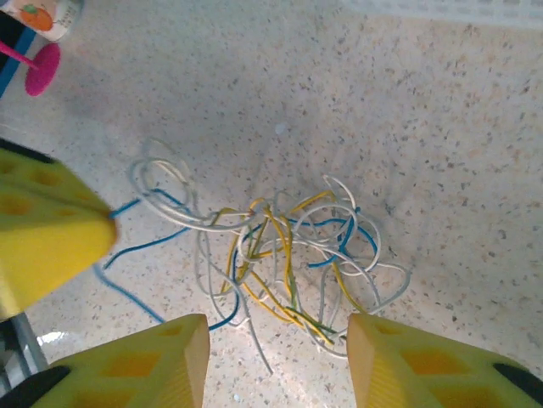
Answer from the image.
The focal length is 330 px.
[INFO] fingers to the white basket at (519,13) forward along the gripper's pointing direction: 0.108 m
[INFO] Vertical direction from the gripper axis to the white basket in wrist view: up
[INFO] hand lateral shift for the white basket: 0.112 m to the right
